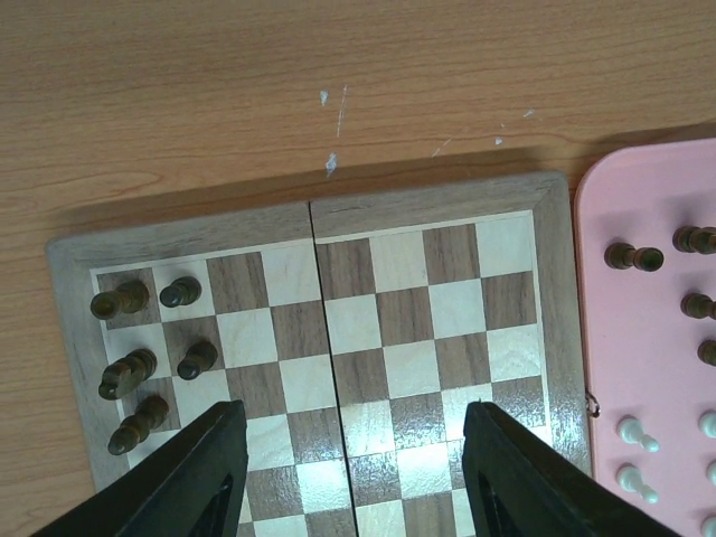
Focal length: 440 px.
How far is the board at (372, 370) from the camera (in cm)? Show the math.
Actual size: about 28.4 cm
Opposite edges: (80, 406), (580, 345)
Size in the image = sqrt((580 - 80)^2 + (406 - 345)^2) = 504 px
Distance = focal length * actual size / size in the image = 440 * 28.4 / 504 = 24.8 cm
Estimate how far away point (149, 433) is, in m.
0.243
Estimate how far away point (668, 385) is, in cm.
27.9
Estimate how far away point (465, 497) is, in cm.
25.6
